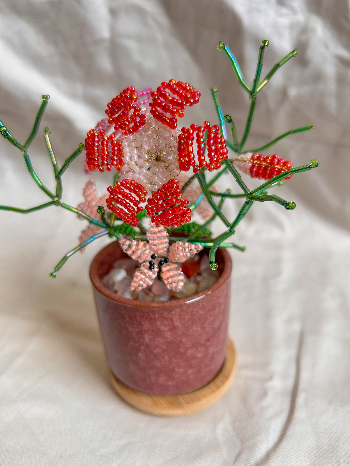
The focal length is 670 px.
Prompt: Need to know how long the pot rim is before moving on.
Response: 6.7 centimeters

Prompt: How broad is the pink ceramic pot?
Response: 6.8 centimeters

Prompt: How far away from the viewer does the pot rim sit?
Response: 32.1 centimeters

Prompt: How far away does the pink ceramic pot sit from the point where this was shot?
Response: 32.9 centimeters

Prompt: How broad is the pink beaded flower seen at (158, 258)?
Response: 3.8 centimeters

